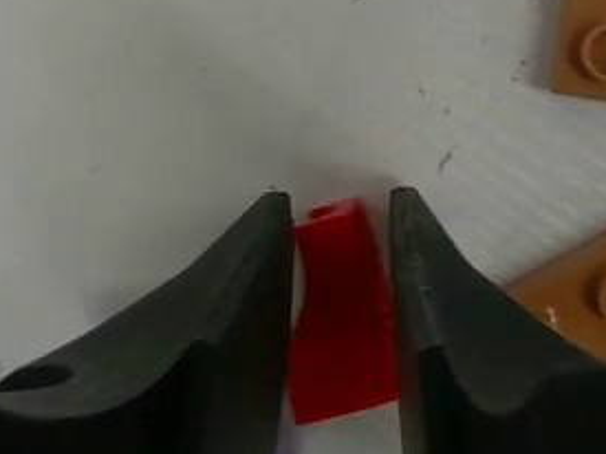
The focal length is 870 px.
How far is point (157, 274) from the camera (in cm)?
15.9
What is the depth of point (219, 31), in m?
0.154
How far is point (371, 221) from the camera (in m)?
0.153
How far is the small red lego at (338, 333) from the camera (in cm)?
14.6
